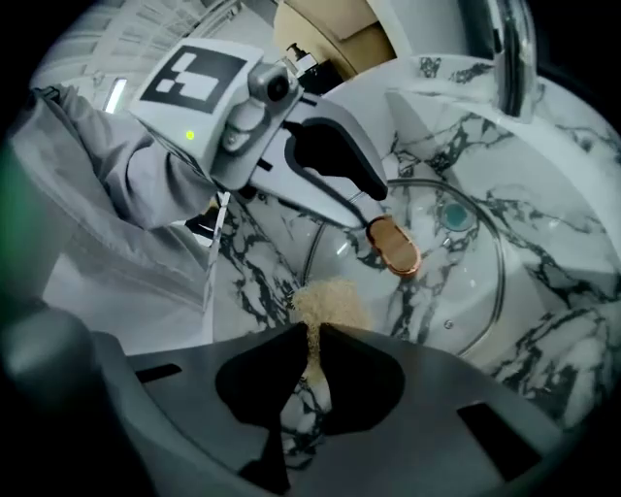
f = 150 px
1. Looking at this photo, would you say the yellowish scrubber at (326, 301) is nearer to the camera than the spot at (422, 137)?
yes
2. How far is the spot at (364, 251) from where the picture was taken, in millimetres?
Close to 233 millimetres.
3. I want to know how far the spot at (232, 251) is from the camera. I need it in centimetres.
The spot at (232, 251) sits about 16.8 centimetres away.
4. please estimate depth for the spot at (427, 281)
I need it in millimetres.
I'd say 165 millimetres.
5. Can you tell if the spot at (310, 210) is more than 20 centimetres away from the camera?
no
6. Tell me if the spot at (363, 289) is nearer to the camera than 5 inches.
no
